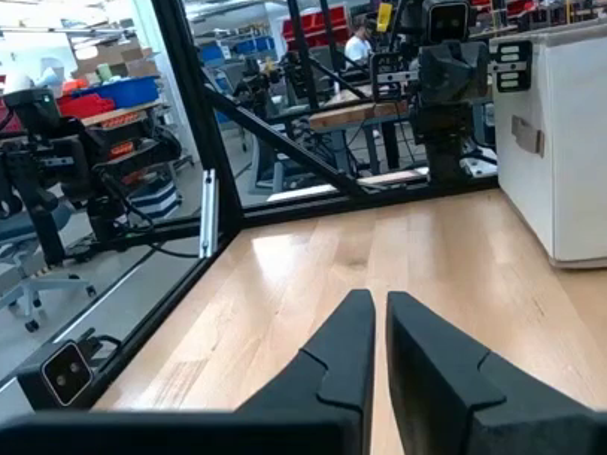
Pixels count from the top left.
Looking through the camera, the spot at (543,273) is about 47cm away.
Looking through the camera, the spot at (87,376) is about 47cm away.
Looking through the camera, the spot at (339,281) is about 57cm away.
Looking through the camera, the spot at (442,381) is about 7cm away.
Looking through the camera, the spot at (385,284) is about 53cm away.
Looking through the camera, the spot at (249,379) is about 43cm away.
